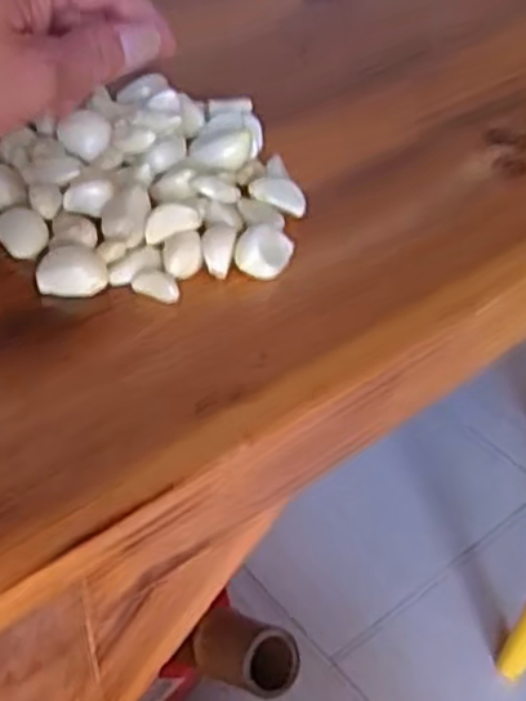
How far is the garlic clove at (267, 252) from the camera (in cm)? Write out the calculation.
Endpoints: (233, 252), (294, 252)
Actual size ≈ 2.5 cm
Size in pixels = 294 - 233 = 61 px
Focal length ≈ 920 px
Distance from the camera = focal length * actual size / size in pixels = 920 * 2.5 / 61 = 37.7 cm
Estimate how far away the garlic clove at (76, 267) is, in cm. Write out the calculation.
Endpoints: (35, 272), (108, 272)
Actual size ≈ 3.0 cm
Size in pixels = 108 - 35 = 73 px
Distance from the camera = focal length * actual size / size in pixels = 920 * 3.0 / 73 = 37.8 cm
